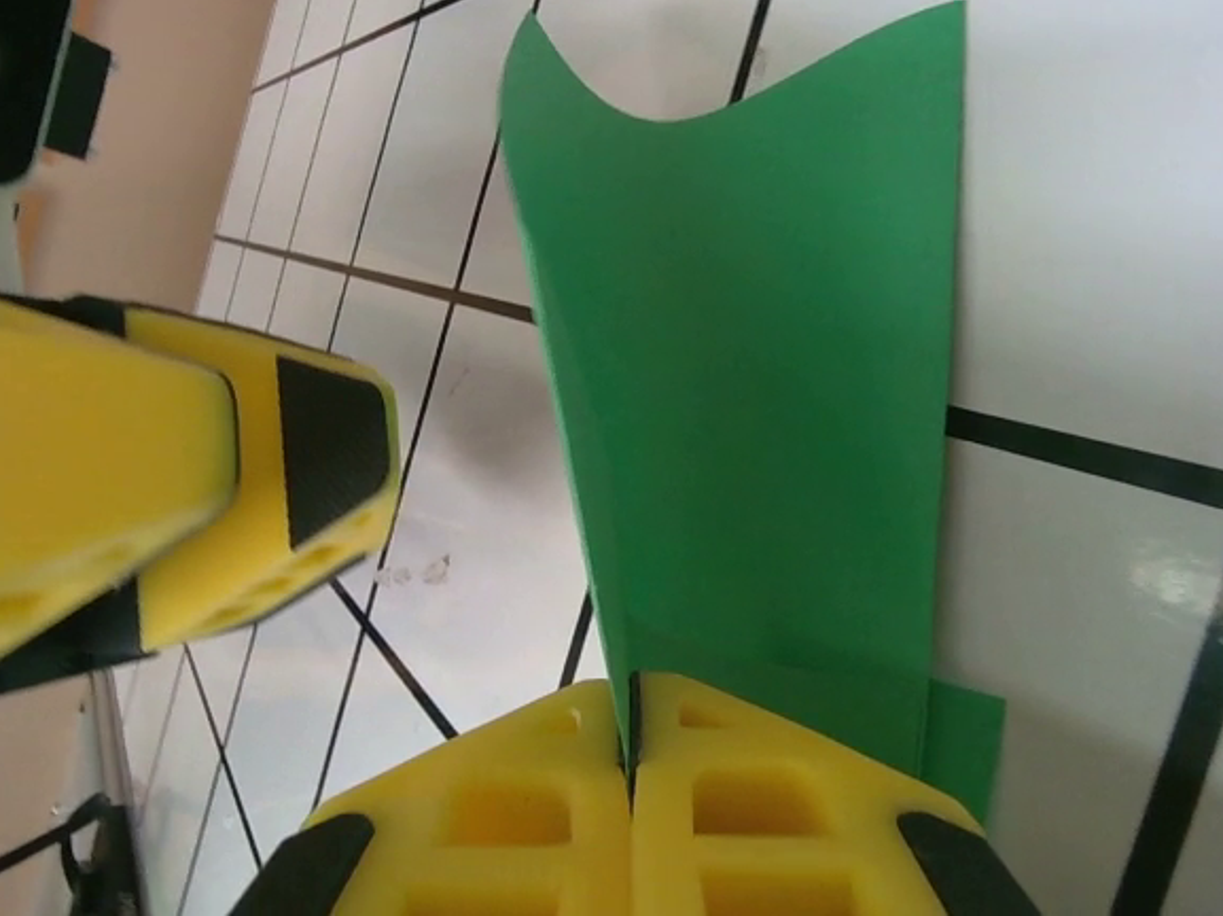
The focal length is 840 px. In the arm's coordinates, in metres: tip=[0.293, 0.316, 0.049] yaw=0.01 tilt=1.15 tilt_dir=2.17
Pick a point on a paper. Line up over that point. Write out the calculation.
Paper: at (764, 365)
Spot straight below the gripper: (826, 729)
Offset right in the image ≈ -0.002 m
Offset up in the image ≈ 0.055 m
Image right, in the arm's axes = (cos(yaw), sin(yaw)) = (cos(0.01), sin(0.01)) = (1.000, 0.010)
Image up, in the arm's axes = (-sin(yaw), cos(yaw)) = (-0.010, 1.000)
Move = offset right × image right + offset up × image up = -0.002 × (1.000, 0.010) + 0.055 × (-0.010, 1.000) = (-0.003, 0.055) m
Target = tip + move = (0.293, 0.316) + (-0.003, 0.055) = (0.290, 0.371) m
Distance to move = √((-0.003)² + 0.055²) = 0.055 m
Lined up already (within 0.02 m)? 0.055 ≥ 0.02, so no
